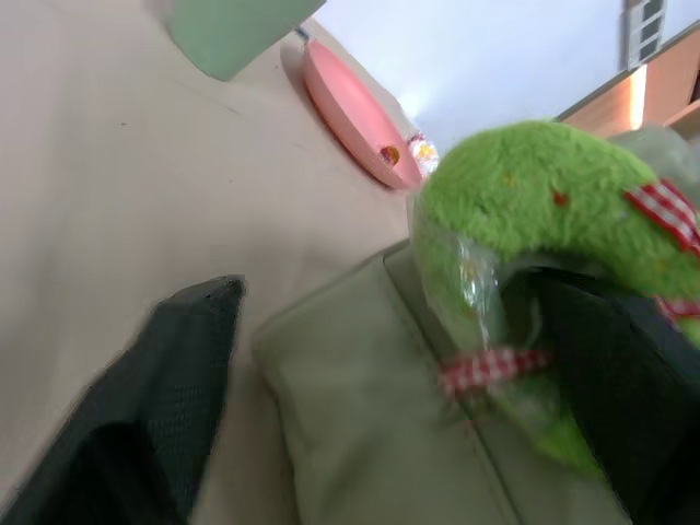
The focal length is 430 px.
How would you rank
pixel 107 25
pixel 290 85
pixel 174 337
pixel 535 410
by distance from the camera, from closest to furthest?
pixel 174 337
pixel 535 410
pixel 107 25
pixel 290 85

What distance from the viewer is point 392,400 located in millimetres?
116

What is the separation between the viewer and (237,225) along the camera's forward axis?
8.10 inches

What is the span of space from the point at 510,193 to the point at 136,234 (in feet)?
0.419

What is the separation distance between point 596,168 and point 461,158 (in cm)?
2.9

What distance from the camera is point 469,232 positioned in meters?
0.092

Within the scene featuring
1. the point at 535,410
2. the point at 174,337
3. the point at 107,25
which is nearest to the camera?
the point at 174,337

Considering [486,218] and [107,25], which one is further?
[107,25]

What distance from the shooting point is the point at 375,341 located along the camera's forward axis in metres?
0.124

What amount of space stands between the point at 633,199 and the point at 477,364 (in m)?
0.047

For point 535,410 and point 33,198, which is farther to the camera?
point 33,198

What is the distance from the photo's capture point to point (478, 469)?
100mm

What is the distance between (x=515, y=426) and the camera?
97 mm

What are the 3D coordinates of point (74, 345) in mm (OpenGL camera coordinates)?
(-76, -23, -116)

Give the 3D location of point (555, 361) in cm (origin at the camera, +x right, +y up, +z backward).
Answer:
(4.4, -2.2, -9.4)

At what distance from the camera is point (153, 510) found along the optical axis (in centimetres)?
6.4

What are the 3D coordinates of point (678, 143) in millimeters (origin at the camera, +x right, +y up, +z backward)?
(82, 30, -108)

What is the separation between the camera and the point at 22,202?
12.6 cm

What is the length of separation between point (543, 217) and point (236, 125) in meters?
0.218

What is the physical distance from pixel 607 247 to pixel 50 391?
0.439ft

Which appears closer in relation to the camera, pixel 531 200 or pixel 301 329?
pixel 531 200

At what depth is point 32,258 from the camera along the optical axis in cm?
11.9

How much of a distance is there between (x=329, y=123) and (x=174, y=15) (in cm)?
16.4
